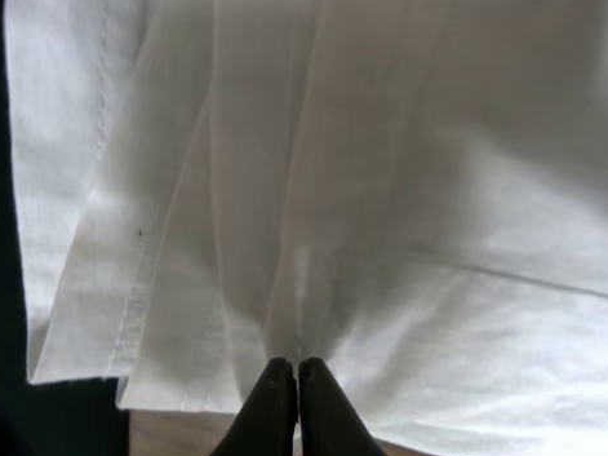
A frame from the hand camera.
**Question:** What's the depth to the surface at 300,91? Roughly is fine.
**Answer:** 8 cm

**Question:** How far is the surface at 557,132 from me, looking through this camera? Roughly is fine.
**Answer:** 8 cm

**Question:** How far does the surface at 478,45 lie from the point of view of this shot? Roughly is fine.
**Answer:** 7 cm

